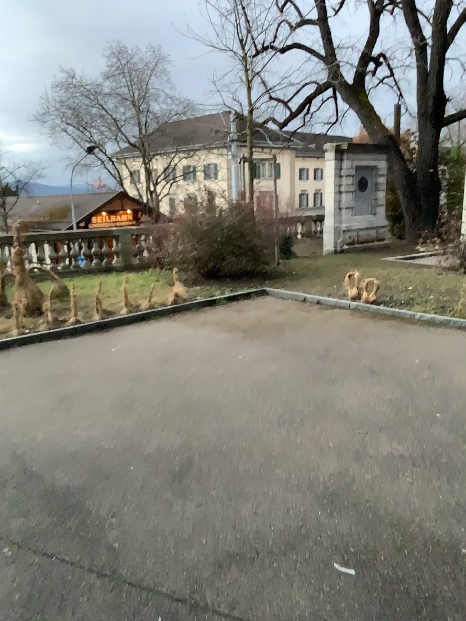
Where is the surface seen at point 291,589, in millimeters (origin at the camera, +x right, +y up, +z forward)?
(233, -1124, 2031)

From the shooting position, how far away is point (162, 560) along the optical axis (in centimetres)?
222

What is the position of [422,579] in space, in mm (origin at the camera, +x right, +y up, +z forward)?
(760, -1103, 2062)

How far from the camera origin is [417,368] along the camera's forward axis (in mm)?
4457

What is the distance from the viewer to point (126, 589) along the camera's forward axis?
2.06 m

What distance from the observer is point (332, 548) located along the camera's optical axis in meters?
2.27

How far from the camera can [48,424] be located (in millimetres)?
3662

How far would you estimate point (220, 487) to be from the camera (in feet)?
9.08

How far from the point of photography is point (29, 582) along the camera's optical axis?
212 cm

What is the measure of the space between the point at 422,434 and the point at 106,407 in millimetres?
2249

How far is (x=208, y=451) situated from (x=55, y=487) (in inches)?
35.3

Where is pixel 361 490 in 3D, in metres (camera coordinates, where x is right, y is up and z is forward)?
(0.68, -0.97, 2.70)

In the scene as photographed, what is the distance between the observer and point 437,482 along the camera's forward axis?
2.73m

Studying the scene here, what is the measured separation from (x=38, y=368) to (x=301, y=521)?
328cm

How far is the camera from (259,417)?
3.65 meters

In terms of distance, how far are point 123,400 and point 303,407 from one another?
1.40 m
